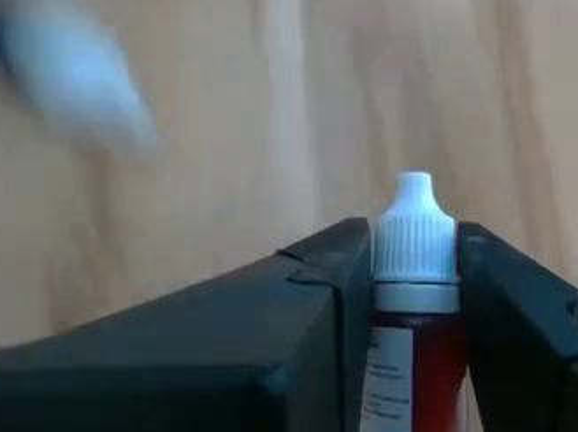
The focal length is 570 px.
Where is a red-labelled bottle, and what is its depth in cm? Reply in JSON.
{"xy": [417, 341], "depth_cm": 8.9}
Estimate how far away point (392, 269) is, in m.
0.092
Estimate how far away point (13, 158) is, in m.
0.132
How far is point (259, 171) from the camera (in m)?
0.132
